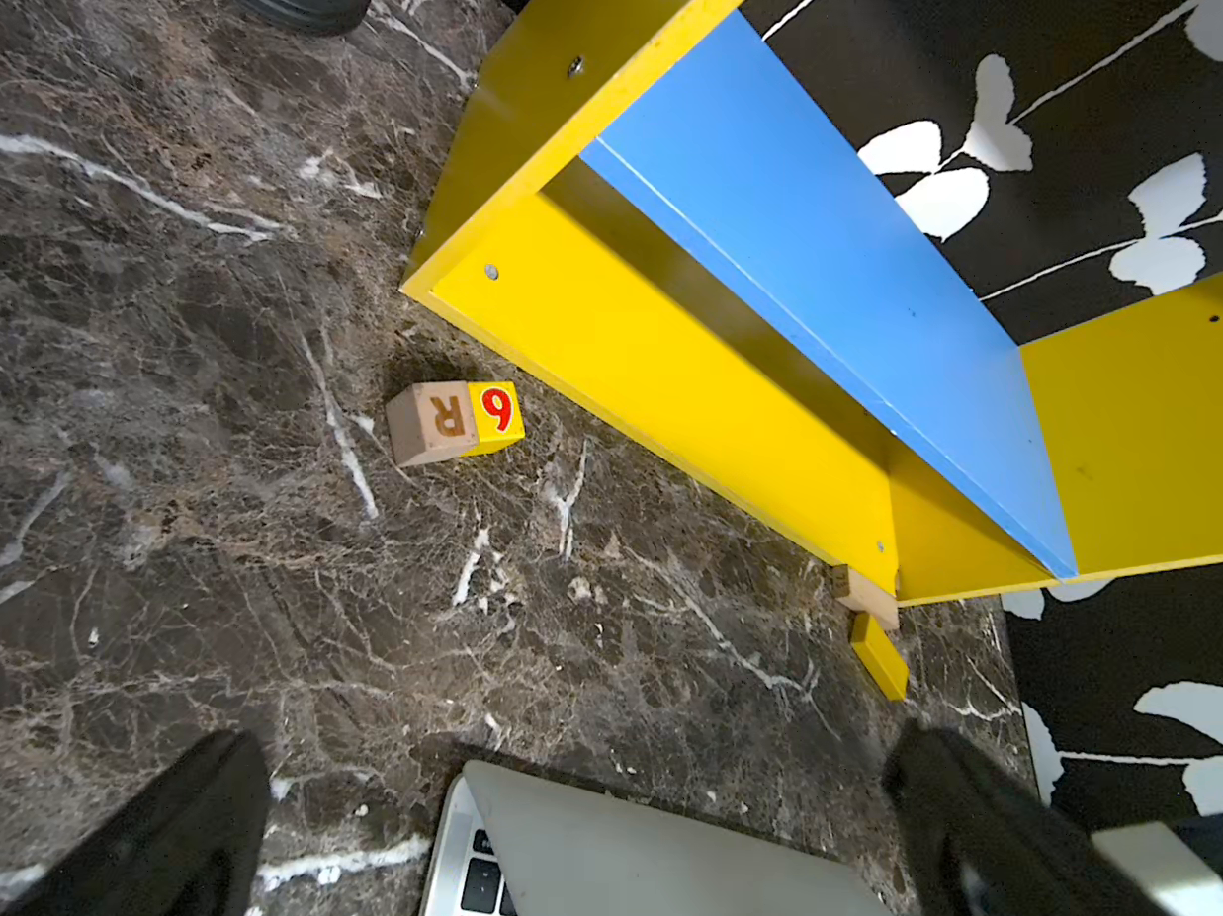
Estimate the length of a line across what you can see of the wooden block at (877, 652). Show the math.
Real size ≈ 7.2 cm
Edges: (853, 616), (905, 694)
Apparent size = √((905 − 853)² + (694 − 616)²) = 94 px
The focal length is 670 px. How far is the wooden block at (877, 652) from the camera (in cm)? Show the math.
Distance = focal length × real size / apparent size = 670 × 7.2 / 94 = 51.3 cm
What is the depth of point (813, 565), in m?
0.525
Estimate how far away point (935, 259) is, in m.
0.518
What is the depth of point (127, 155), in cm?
27.8
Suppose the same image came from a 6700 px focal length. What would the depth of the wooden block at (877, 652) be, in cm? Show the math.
Distance = focal length × real size / apparent size = 6700 × 7.2 / 94 = 513.2 cm
